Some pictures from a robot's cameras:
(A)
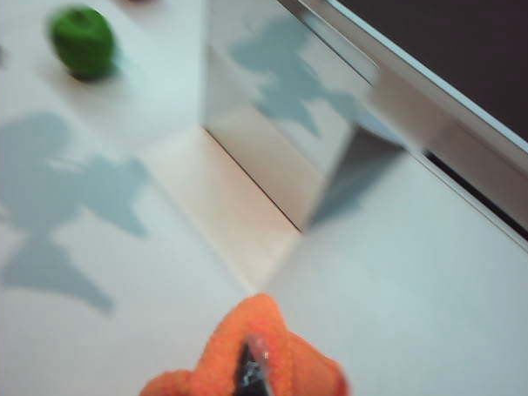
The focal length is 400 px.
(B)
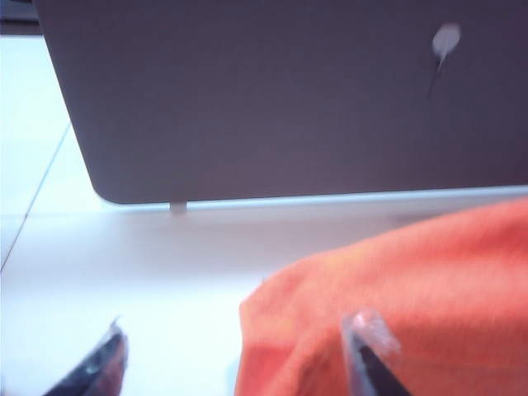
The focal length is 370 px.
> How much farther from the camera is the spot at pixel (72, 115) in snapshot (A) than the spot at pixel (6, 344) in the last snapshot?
14 cm
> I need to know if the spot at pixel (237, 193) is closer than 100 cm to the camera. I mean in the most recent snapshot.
yep
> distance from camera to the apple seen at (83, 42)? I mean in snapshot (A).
49 cm
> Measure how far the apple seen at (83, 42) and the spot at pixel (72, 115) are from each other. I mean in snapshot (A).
9 cm
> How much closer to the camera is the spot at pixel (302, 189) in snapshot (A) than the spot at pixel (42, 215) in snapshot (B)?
9 cm
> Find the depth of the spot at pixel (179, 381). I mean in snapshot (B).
36 cm
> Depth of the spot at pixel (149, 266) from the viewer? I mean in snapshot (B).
46 cm
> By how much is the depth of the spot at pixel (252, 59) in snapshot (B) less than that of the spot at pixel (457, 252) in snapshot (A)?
9 cm
